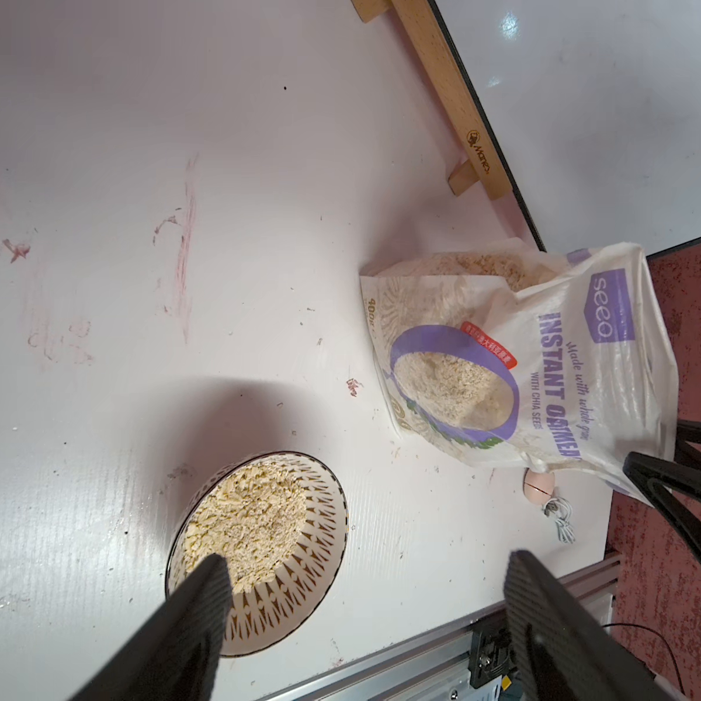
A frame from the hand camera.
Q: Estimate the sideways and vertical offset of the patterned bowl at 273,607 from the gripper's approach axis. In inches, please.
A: You'd move 2.5 in left and 6.8 in down.
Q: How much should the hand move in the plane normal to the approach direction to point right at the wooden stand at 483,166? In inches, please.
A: Go 3.9 in right and 2.6 in up.
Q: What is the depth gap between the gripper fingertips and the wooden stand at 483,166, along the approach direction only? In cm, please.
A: 30.9 cm from the fingertips.
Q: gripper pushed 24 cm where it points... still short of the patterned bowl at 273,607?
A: no
